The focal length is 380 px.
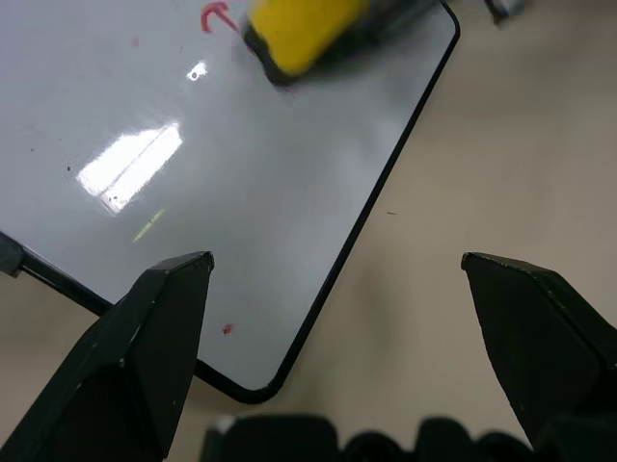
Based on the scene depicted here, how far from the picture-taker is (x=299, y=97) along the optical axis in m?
0.177

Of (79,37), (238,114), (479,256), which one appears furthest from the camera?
(238,114)

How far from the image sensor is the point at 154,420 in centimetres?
6.5

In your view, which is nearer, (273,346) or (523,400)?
(523,400)

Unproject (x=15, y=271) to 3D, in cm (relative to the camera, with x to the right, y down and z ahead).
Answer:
(-8.6, 1.1, 11.0)

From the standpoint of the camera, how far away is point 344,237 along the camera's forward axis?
17.7 cm

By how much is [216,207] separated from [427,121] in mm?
140

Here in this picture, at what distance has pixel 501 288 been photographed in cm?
8.6

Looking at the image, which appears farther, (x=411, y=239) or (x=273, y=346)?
(x=411, y=239)

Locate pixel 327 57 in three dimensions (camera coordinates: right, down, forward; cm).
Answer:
(1.0, -8.9, 19.1)

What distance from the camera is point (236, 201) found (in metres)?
0.151

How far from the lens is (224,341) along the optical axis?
137mm

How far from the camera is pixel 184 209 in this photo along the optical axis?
14.0 cm

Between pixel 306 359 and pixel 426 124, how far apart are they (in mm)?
150

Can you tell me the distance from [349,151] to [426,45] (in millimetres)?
107

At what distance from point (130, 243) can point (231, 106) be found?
7.0cm

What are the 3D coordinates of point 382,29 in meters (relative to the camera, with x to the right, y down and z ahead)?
(0.042, -0.117, 0.216)

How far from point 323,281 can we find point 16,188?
11.4cm

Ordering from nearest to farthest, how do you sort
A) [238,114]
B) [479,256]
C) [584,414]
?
1. [584,414]
2. [479,256]
3. [238,114]

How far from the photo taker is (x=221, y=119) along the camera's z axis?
0.507 ft

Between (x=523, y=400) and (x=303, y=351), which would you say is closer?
(x=523, y=400)

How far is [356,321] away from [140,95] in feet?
0.405

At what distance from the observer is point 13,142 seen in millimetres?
116
